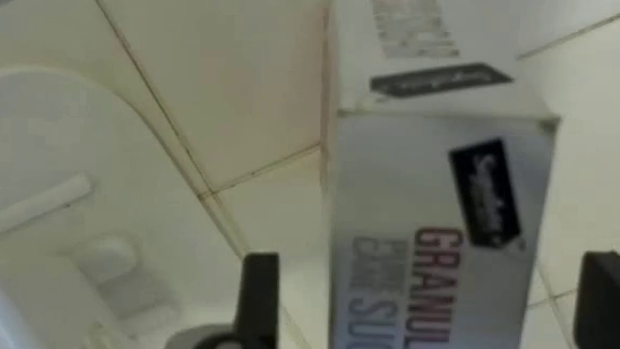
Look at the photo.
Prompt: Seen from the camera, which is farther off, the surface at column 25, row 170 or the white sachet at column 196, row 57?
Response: I can't see the white sachet here.

